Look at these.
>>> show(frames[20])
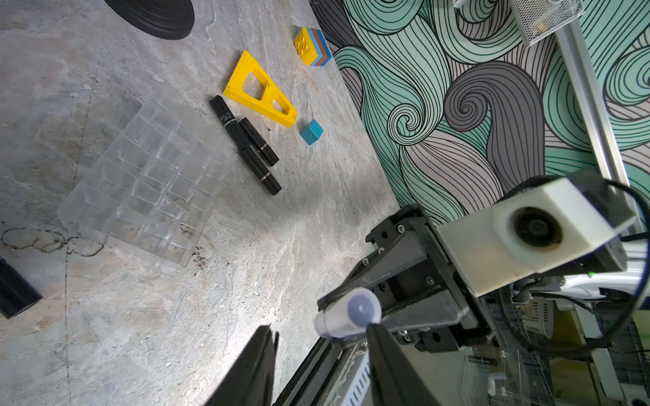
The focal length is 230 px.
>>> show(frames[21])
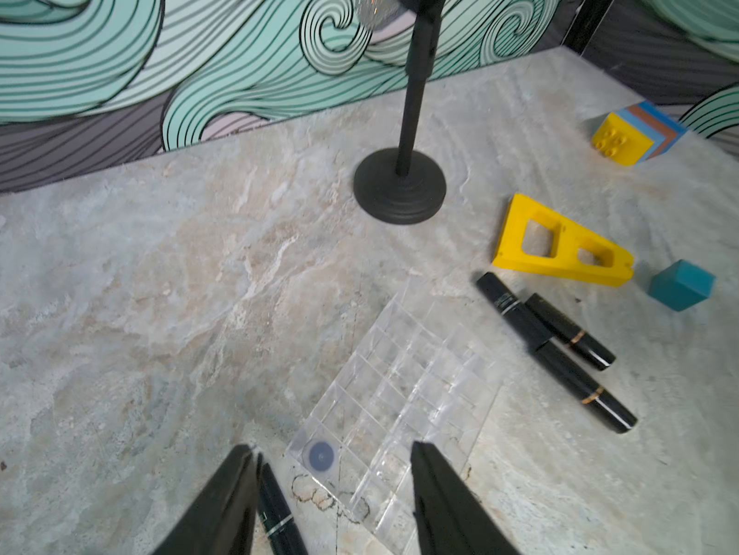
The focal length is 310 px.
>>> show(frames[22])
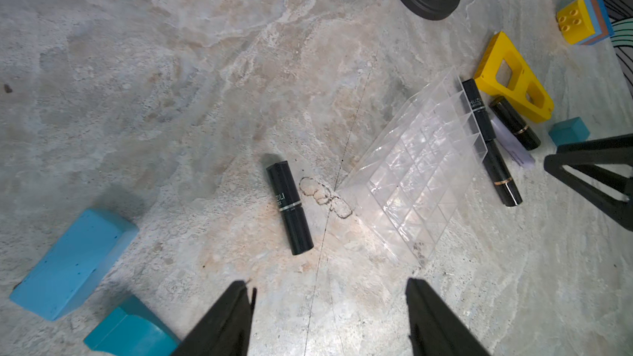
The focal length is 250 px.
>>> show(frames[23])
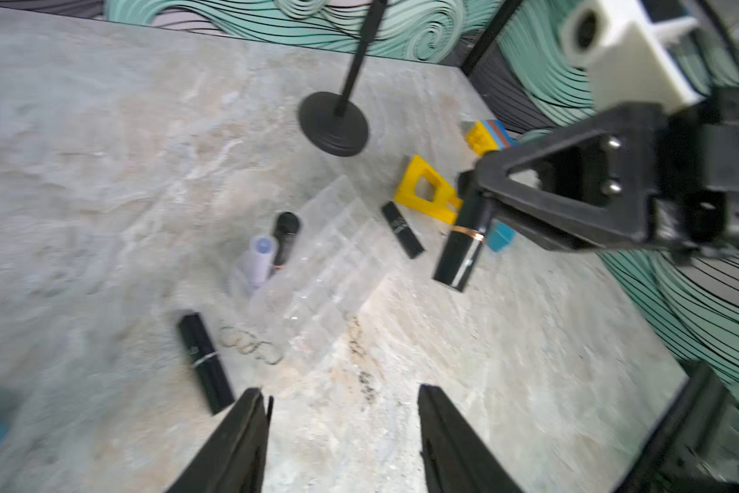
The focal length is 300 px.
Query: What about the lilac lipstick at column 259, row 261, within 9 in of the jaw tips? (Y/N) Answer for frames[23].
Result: Y
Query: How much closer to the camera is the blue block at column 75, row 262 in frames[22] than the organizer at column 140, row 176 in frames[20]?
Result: 3.7 in
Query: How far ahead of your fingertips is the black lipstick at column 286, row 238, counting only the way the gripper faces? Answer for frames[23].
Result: 5.4 in
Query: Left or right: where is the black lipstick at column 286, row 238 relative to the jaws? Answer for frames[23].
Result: left
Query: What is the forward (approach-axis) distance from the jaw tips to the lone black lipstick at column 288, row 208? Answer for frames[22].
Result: 4.3 in
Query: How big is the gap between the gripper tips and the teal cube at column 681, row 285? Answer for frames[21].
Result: 15.1 in
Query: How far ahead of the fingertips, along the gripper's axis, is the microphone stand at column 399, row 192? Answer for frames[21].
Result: 11.8 in
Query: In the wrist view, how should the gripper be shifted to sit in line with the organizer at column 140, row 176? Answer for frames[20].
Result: left 7.9 in, up 0.1 in
